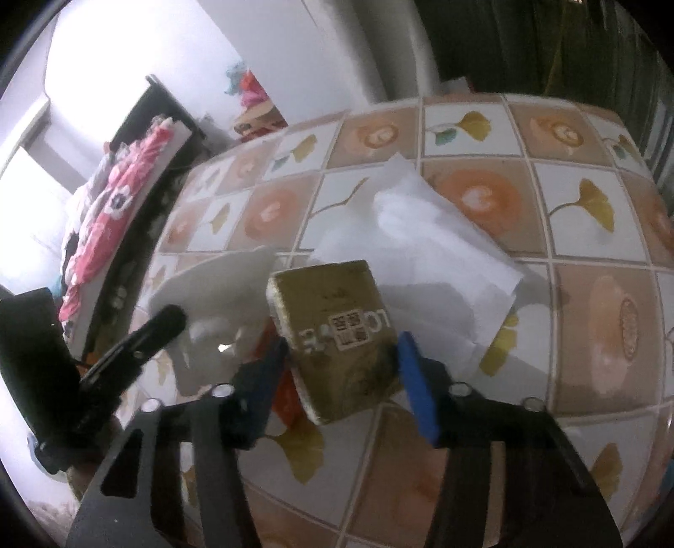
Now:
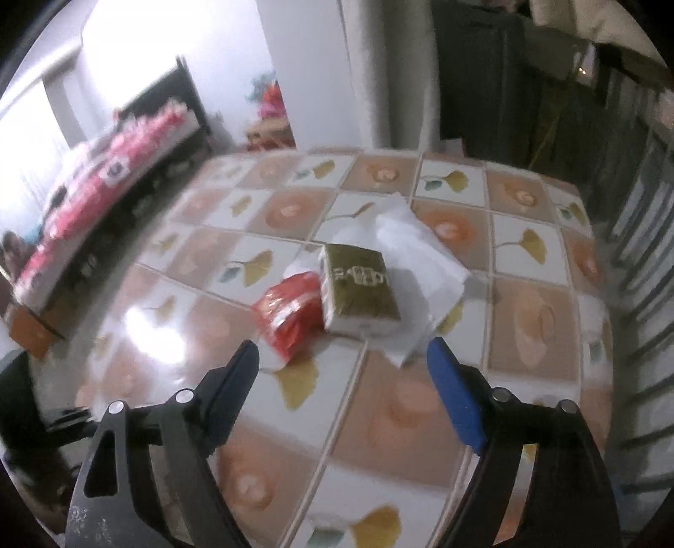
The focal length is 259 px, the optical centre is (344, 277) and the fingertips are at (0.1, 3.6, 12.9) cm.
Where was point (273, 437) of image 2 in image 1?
[289, 509]
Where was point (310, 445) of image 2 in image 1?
[327, 522]
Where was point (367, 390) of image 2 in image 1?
[389, 461]
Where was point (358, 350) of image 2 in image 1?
[372, 412]
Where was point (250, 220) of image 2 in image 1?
[229, 235]
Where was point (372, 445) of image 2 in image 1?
[397, 523]
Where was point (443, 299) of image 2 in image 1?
[486, 315]
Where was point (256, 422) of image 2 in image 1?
[269, 494]
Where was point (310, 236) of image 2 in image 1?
[295, 243]
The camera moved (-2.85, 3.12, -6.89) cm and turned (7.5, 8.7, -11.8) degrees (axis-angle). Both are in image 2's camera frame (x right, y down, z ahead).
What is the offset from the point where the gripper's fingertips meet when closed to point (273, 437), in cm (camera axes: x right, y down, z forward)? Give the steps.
Same point in image 1: (289, 509)
Lens distortion: too large to triangulate
Depth ≈ 14.7 cm
Right of the camera ≈ -4.8 cm
Down from the camera ≈ 10.9 cm
Offset = (right, down, depth) - fingertips = (-4.8, 10.9, 14.7) - (0.1, 3.6, 12.9) = (-4.9, 7.3, 1.8) cm
Would closing now pinch that exact spot? no
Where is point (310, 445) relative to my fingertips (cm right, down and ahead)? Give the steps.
Same point in image 1: (327, 522)
Lens distortion: too large to triangulate
Depth ≈ 14.1 cm
Right of the camera ≈ -2.2 cm
Down from the camera ≈ 10.9 cm
Offset = (right, down, depth) - fingertips = (-2.2, 10.9, 14.1) - (0.1, 3.6, 12.9) = (-2.3, 7.3, 1.2) cm
Would closing now pinch that exact spot? no
